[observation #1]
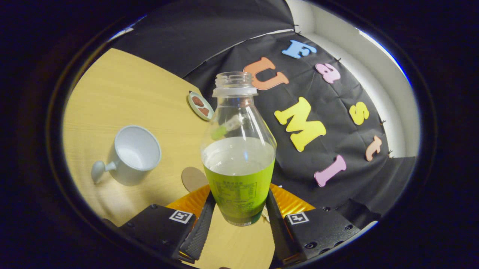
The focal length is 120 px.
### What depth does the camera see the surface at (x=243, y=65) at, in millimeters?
771 mm

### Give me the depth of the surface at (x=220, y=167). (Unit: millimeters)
82 mm

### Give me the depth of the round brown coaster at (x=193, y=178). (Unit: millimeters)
304 mm

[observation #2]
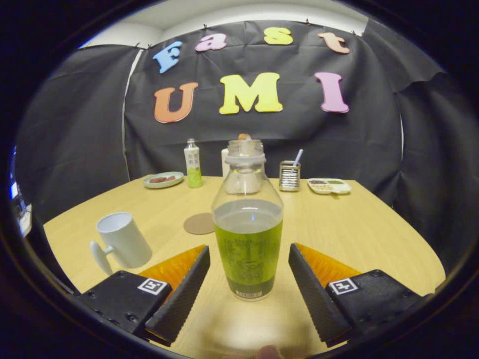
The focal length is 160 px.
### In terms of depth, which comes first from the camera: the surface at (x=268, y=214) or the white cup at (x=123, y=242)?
the surface at (x=268, y=214)

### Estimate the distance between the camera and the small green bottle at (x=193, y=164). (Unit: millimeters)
588 mm

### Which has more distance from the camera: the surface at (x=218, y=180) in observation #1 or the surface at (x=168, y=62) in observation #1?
the surface at (x=168, y=62) in observation #1

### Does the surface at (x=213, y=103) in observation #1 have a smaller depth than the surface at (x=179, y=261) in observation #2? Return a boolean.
false

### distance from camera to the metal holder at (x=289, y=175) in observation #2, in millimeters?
531 mm

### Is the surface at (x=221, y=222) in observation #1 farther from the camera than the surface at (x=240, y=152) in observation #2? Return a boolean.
true

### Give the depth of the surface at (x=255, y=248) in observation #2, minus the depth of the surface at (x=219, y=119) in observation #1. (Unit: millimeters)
23 mm

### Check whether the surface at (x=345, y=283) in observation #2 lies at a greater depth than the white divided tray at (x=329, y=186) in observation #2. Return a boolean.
false

